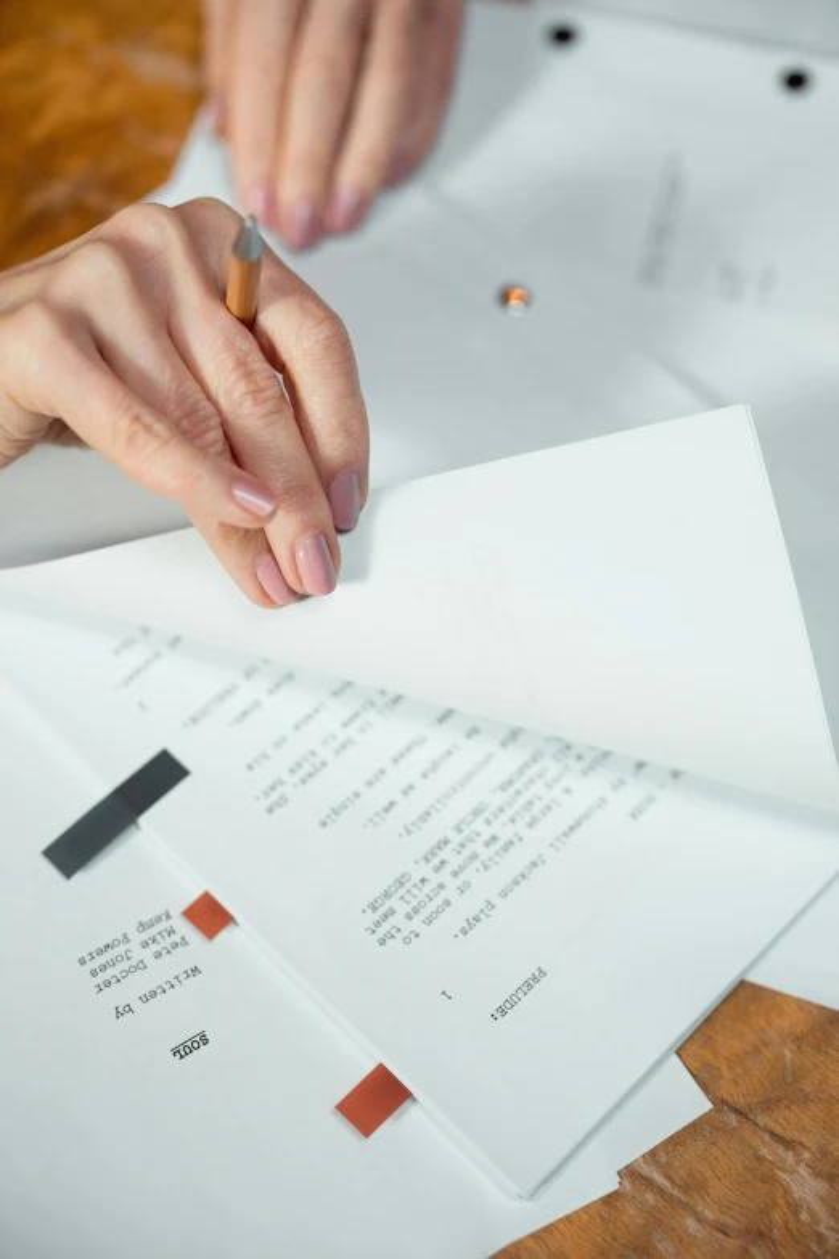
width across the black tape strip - 10mm.
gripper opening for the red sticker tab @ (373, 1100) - 11mm.
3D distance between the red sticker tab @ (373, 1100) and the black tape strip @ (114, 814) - 101mm.
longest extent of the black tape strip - 43mm.
